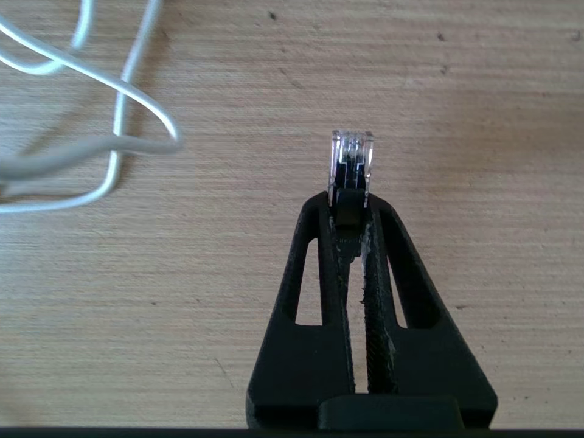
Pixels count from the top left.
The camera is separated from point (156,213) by 165mm.
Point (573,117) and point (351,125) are 93mm apart.
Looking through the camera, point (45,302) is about 187mm away.
